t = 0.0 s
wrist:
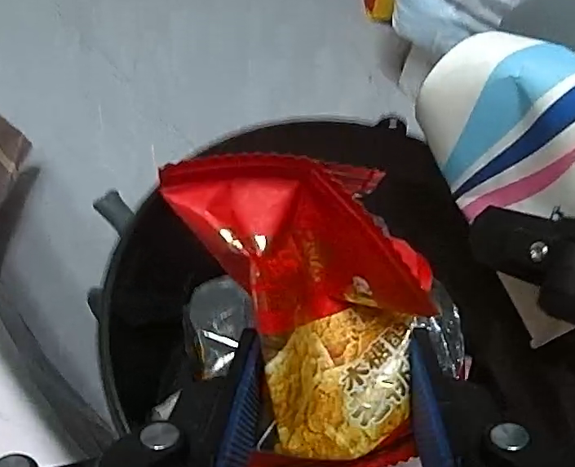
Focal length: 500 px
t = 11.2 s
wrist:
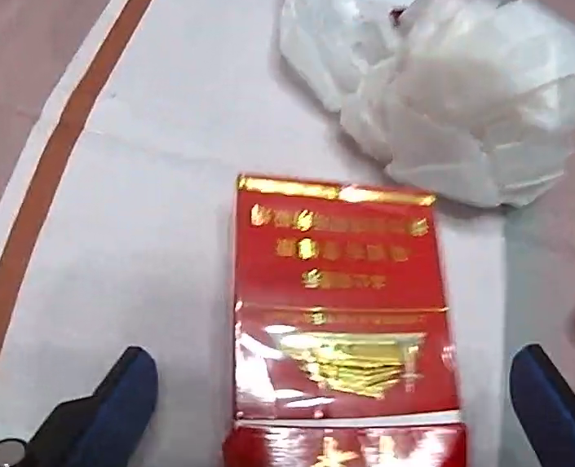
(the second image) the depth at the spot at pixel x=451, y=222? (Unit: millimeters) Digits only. 161
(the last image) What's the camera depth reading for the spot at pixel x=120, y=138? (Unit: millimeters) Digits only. 152
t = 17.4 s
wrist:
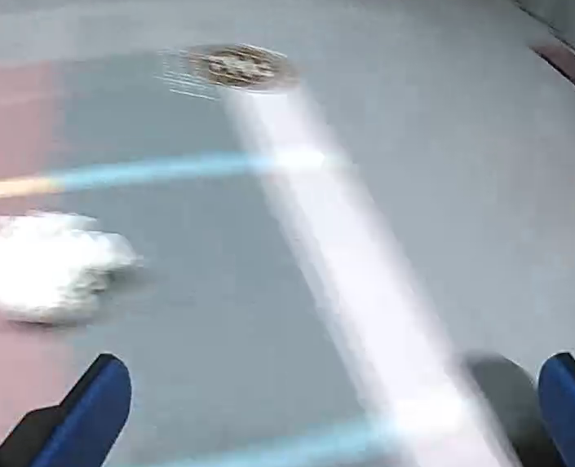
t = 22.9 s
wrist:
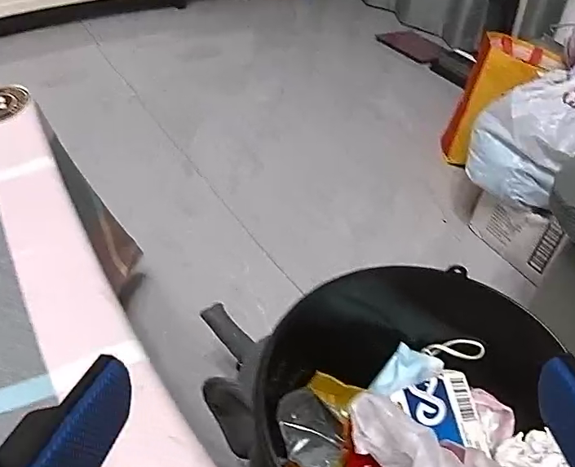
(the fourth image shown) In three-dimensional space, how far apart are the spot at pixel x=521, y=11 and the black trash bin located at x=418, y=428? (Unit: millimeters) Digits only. 1741
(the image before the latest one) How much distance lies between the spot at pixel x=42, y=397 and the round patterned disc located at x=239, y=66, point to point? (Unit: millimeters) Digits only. 334
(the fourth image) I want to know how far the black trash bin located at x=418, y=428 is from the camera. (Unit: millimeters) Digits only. 235
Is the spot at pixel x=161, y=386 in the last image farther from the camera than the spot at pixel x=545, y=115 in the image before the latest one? nope
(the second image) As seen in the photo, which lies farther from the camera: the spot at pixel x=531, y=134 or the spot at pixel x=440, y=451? spot at pixel x=531, y=134
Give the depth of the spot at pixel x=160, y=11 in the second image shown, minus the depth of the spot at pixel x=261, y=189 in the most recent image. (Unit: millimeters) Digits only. -906
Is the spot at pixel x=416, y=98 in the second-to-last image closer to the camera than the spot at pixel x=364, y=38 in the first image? nope
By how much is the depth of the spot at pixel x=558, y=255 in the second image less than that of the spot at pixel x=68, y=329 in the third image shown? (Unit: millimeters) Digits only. 86
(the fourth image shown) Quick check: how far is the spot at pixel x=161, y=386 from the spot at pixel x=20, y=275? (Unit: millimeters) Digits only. 128
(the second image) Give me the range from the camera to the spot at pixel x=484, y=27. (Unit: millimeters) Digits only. 114
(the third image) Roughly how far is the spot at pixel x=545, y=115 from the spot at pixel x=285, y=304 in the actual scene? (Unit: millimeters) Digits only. 1417
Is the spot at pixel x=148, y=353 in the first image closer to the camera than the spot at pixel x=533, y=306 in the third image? yep
